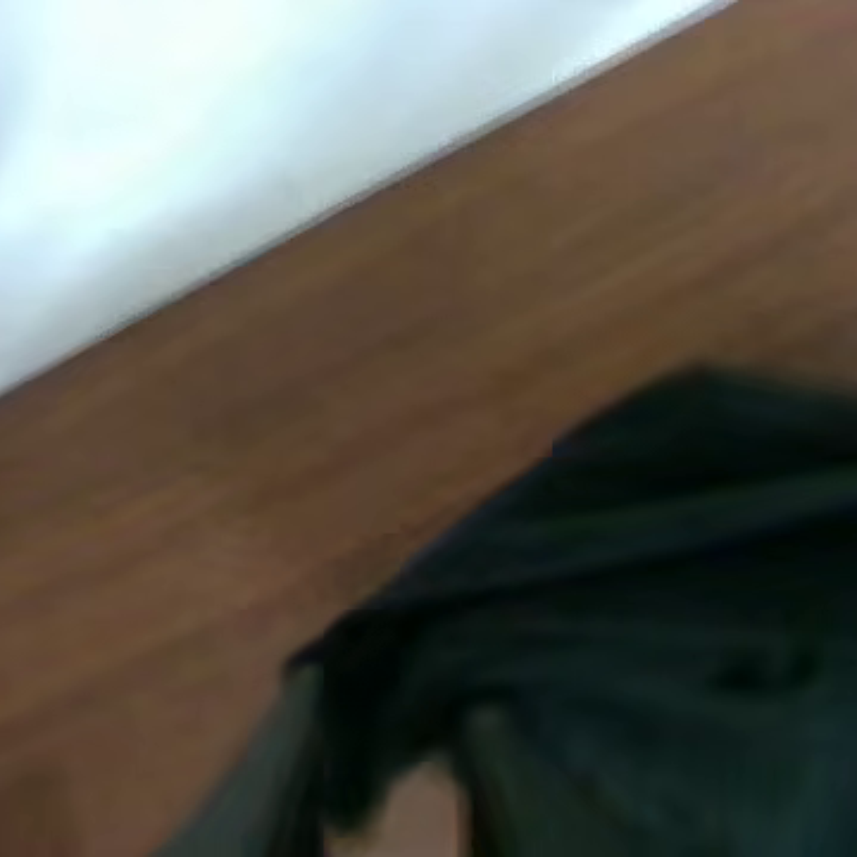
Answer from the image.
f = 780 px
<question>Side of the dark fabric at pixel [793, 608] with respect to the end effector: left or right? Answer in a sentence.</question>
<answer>Horizontally, the dark fabric at pixel [793, 608] is offset from the gripper to the right.</answer>
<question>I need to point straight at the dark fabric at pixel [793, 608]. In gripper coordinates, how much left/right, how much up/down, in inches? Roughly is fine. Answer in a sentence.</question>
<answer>In the gripper's own frame, pointing the fingers straight at the dark fabric at pixel [793, 608] calls for a shift of 6 in right and 4 in down.</answer>
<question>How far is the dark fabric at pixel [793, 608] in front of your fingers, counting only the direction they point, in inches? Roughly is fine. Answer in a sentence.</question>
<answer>Counting only the direction the gripper points, the dark fabric at pixel [793, 608] is ahead of the jaw tips by 6 in.</answer>
